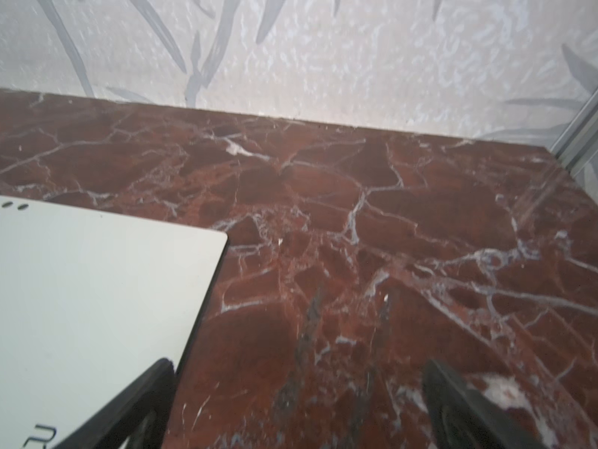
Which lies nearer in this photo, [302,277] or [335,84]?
[302,277]

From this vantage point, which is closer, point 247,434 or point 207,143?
point 247,434

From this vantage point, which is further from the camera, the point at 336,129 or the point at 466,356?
the point at 336,129

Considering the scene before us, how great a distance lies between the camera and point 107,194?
0.900ft

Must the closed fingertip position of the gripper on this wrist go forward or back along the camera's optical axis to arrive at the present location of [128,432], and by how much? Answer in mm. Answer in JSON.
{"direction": "back", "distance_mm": 26}

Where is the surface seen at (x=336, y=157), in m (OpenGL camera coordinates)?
(0.049, 0.082, -0.335)

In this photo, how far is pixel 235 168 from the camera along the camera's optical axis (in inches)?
12.32

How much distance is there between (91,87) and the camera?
0.47 meters

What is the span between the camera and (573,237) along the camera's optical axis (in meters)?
0.26

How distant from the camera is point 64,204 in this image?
0.858ft

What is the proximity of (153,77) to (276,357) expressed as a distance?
0.48m

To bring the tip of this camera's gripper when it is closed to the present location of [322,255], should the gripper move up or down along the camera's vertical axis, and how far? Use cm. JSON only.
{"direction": "up", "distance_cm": 2.4}

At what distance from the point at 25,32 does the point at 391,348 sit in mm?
698

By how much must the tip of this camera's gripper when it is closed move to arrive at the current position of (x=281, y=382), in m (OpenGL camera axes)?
(-0.009, -0.043, -0.067)

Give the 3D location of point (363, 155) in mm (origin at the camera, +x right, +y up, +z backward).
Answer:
(86, 86, -341)

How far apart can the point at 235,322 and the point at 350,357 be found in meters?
0.08

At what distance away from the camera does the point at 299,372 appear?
0.17 metres

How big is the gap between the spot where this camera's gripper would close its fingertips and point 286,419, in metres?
0.08

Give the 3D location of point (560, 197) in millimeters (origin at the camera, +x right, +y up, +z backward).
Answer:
(304, 30, -297)

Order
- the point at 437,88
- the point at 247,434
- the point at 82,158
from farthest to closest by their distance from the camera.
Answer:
the point at 437,88
the point at 82,158
the point at 247,434

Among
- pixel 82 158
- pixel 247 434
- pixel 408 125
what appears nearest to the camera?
pixel 247 434

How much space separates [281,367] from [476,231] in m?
0.23

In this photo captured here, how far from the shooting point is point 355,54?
365 mm

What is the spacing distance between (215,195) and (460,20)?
1.204 feet

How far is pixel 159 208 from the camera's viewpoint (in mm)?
261

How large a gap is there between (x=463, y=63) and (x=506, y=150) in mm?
128

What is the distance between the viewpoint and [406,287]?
0.689ft
